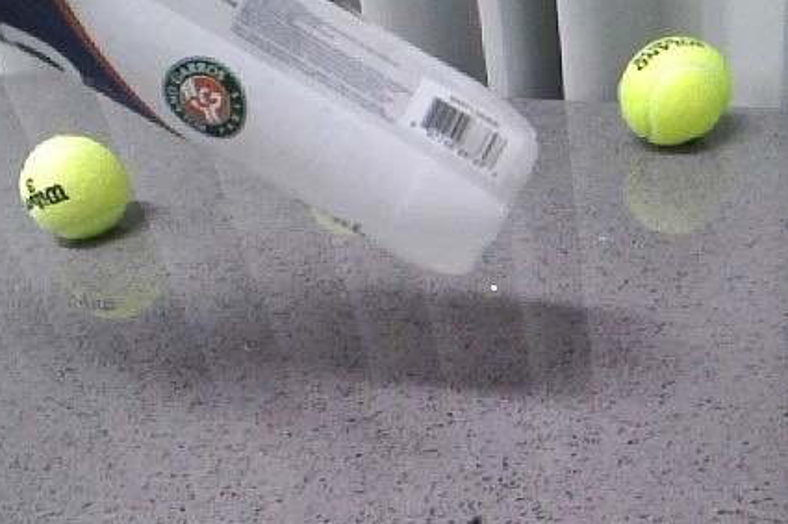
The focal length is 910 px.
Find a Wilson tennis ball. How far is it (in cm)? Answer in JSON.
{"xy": [75, 186], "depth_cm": 57.7}
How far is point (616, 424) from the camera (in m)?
0.369
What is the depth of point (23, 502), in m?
0.392
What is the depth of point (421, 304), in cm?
47.4
